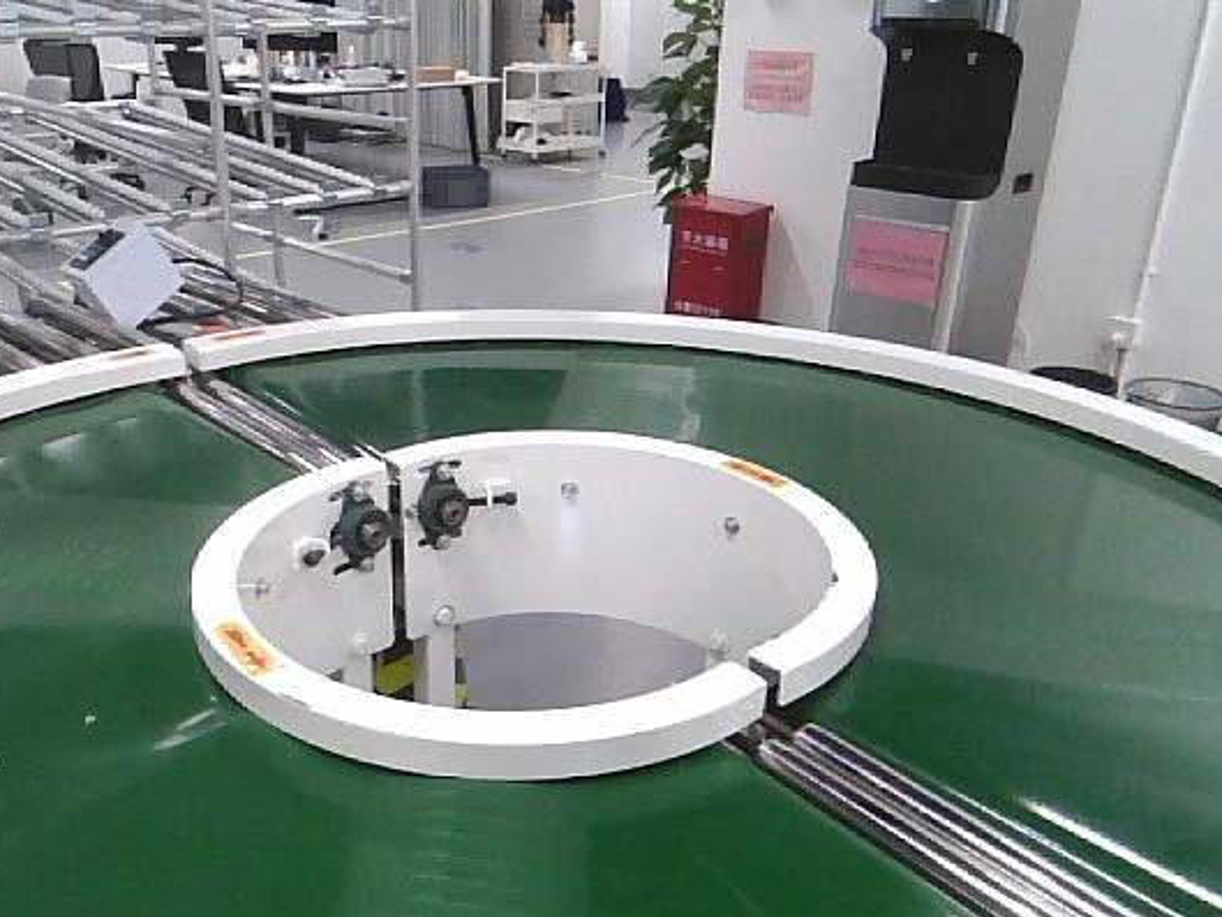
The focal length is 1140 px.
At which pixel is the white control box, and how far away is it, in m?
(132, 273), 2.047 m
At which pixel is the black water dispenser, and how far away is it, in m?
(906, 294), 3.320 m
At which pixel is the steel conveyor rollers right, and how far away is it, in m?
(1019, 885), 0.744 m
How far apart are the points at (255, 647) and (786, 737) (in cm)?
43.1
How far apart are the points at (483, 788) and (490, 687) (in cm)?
146.9
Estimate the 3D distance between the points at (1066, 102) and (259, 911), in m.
3.491
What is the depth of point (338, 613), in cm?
127.1
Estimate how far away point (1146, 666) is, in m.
0.974
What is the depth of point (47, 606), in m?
1.062
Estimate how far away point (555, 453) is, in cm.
133.0
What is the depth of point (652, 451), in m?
1.304
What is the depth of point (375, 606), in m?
1.311
